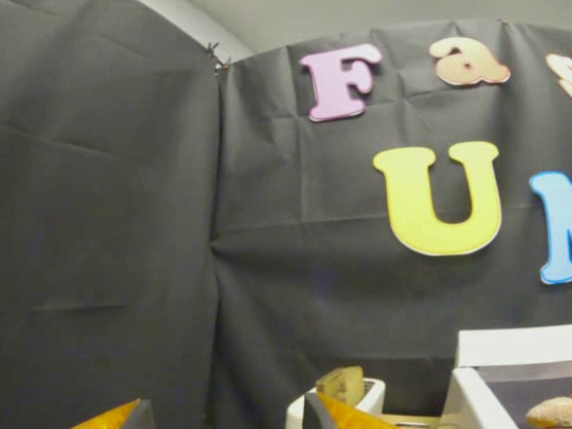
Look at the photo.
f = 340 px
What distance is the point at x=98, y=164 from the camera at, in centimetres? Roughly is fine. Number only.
66
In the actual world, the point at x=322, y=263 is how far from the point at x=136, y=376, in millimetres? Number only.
570
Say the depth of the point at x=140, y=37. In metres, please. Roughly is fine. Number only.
0.86
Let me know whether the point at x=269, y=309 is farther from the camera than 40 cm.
Yes
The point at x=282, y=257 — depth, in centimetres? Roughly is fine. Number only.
90
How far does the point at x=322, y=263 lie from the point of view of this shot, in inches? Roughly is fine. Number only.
34
